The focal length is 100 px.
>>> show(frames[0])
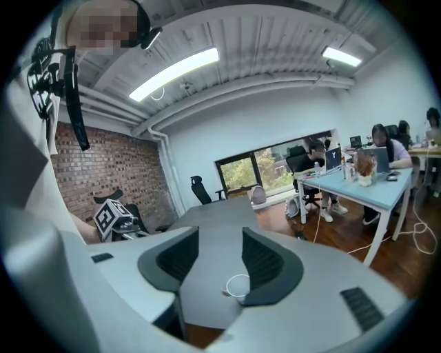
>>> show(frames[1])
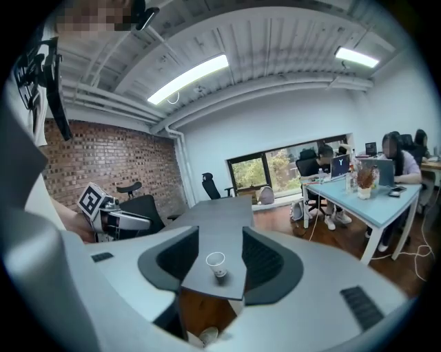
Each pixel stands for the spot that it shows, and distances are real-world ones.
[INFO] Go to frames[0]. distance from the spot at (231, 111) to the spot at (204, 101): 72 centimetres
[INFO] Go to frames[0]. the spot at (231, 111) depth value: 217 centimetres
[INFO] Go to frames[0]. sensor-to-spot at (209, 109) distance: 221 centimetres
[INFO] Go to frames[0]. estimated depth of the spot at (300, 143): 220 centimetres
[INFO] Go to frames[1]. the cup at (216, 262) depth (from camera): 36 centimetres
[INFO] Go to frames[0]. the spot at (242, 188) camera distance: 244 centimetres
